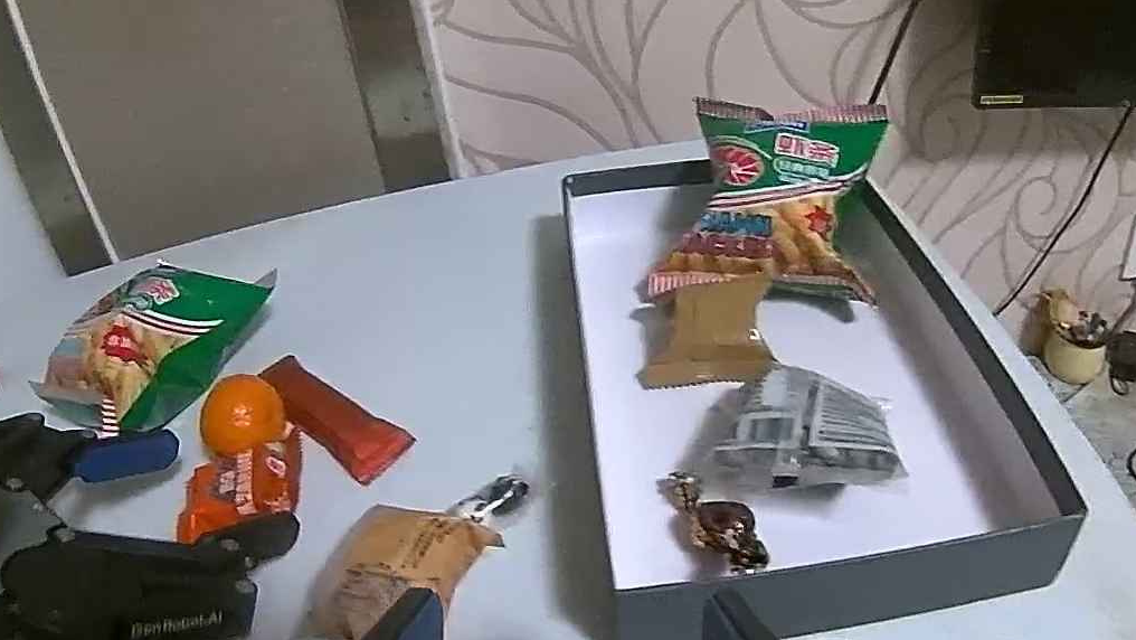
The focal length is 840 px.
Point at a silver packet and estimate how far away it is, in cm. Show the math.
Pixel: (806, 423)
Opposite edges: (740, 409), (895, 477)
Size in the image = sqrt((895 - 740)^2 + (477 - 409)^2) = 169 px
Real size: about 6.5 cm
Distance from the camera = focal length * real size / size in the image = 840 * 6.5 / 169 = 32.3 cm
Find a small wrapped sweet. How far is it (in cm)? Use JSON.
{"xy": [499, 496], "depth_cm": 34.1}
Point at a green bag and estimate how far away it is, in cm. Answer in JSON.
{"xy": [784, 205], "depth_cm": 39.0}
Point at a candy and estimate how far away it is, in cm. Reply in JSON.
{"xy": [722, 524], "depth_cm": 30.0}
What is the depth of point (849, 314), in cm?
41.3
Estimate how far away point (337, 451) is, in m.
0.382
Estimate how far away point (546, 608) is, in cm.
30.8
